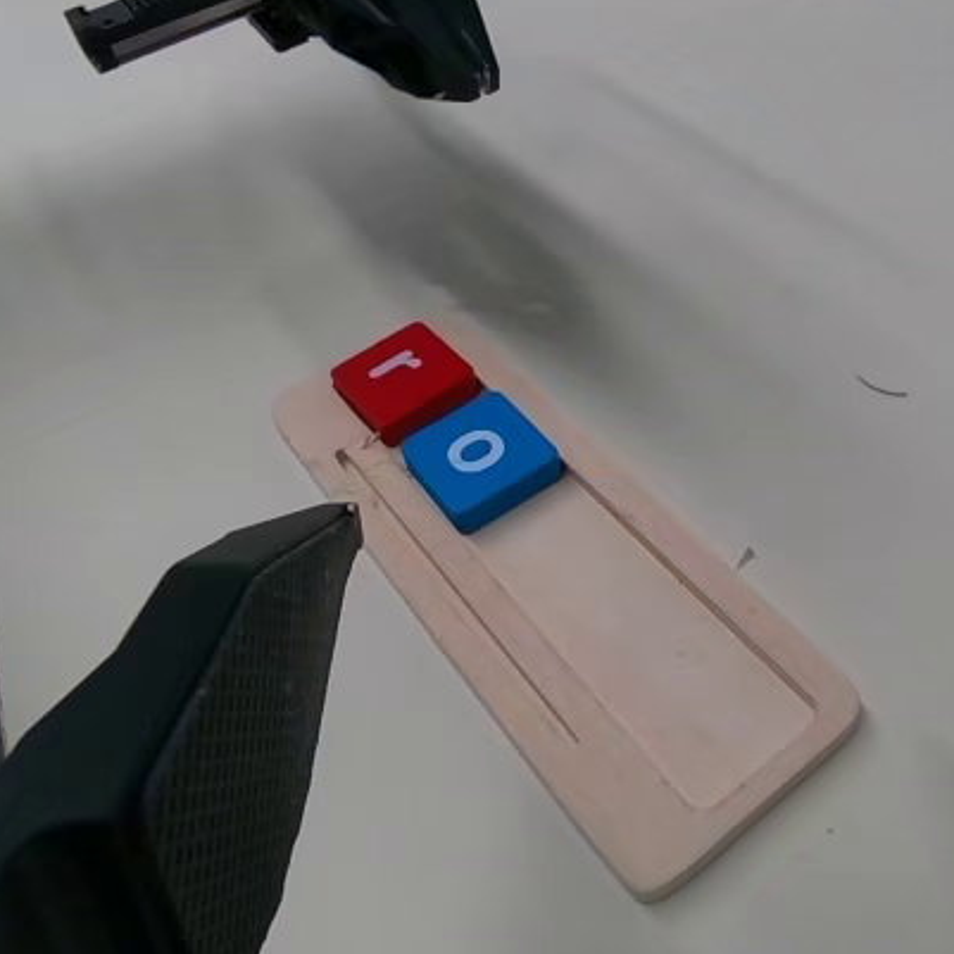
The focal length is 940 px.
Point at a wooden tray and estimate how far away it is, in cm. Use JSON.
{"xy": [660, 695], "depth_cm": 19.7}
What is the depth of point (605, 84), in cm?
37.5
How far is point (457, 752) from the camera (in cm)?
19.5
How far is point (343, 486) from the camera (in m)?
0.245
